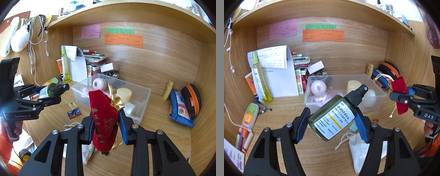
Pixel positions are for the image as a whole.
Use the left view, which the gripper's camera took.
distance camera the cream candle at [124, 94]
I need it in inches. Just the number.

10.5

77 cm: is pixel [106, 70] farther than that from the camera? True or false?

false

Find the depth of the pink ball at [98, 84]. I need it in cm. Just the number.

35.7

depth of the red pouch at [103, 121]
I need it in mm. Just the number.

89

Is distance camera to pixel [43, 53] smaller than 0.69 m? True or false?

true

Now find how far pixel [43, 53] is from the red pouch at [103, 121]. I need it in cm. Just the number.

50.7

